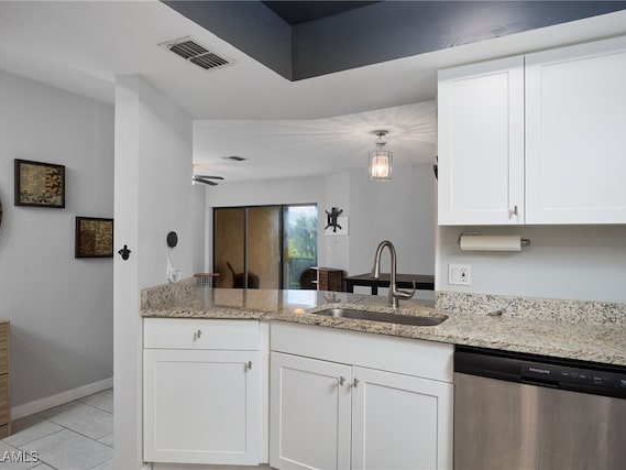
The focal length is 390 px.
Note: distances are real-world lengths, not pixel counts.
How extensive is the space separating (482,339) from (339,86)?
1492mm

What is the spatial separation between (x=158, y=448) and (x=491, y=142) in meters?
2.28

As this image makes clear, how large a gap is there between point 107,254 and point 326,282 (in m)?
3.15

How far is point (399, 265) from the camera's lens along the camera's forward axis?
18.9 feet

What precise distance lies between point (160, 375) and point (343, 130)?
2728 millimetres

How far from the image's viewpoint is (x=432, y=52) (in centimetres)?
177

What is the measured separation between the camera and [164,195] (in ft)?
7.59

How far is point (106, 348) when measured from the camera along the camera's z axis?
11.1 feet

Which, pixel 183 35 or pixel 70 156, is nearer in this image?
pixel 183 35

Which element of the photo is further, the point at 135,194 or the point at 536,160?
the point at 135,194

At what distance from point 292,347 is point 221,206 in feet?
19.0

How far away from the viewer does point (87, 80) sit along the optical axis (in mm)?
2876

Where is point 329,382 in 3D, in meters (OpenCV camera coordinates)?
(0.08, 0.69, 1.83)

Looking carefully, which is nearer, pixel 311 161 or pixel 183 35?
pixel 183 35

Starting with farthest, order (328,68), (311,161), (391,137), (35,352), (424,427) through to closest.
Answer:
(311,161)
(391,137)
(35,352)
(328,68)
(424,427)

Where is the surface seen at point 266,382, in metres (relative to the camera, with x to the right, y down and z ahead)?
(-0.24, 0.76, 2.01)

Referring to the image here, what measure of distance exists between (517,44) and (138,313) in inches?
87.5

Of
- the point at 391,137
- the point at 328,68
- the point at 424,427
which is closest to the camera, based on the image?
the point at 424,427

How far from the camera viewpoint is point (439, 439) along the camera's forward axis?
1.58 meters

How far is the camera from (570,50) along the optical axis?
1.67 meters

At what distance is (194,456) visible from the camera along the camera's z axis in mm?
2034

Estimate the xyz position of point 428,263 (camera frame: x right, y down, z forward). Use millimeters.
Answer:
(1648, 408, 5556)

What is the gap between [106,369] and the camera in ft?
11.0
